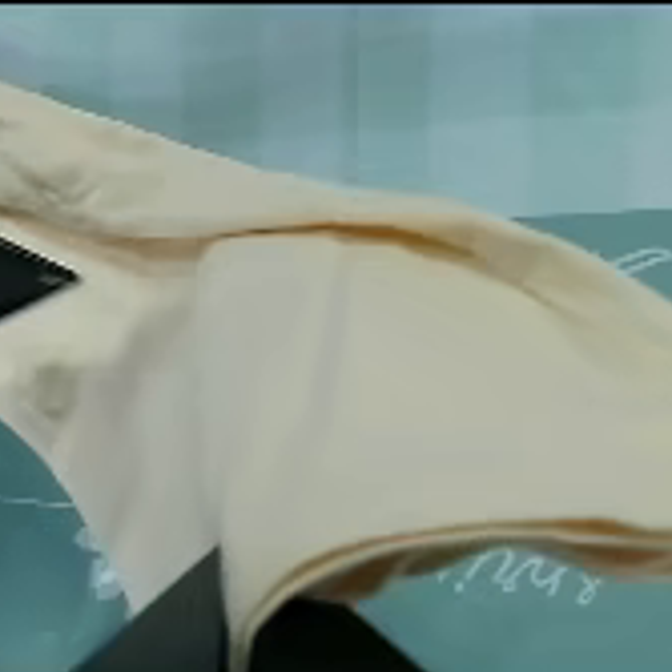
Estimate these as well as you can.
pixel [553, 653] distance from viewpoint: 37.2 centimetres
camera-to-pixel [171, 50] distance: 44.6 centimetres
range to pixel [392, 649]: 14.1 centimetres
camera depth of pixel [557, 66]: 38.5 centimetres
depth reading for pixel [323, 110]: 41.8 centimetres
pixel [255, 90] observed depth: 43.1 centimetres
